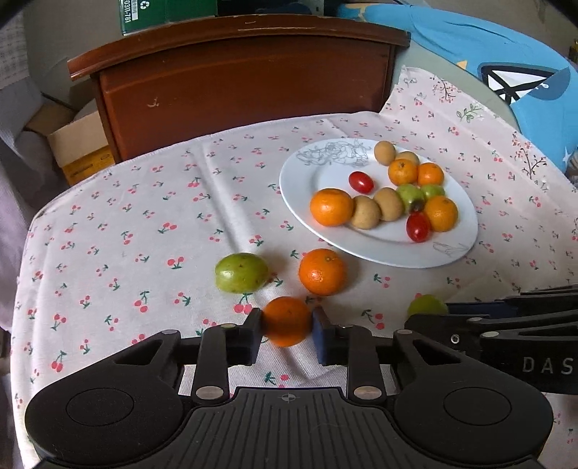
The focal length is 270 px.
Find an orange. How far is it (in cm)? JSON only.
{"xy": [322, 269], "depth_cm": 17.0}
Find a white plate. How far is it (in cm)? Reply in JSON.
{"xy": [326, 163], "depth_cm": 28.3}
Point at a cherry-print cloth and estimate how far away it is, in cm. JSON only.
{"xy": [121, 256], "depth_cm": 20.1}
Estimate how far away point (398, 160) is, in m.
0.252
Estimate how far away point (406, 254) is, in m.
0.191
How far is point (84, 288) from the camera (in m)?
0.175
